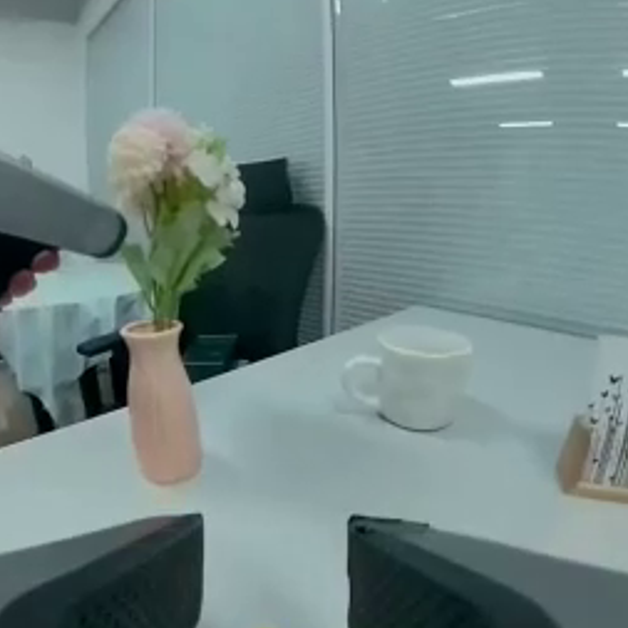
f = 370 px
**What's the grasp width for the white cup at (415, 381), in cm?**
Something like 11.9 cm.

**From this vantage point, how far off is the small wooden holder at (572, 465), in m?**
Somewhere near 0.260 m.

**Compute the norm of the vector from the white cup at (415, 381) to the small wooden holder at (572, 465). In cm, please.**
My estimate is 16.2 cm.

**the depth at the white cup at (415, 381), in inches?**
Around 13.8 in.

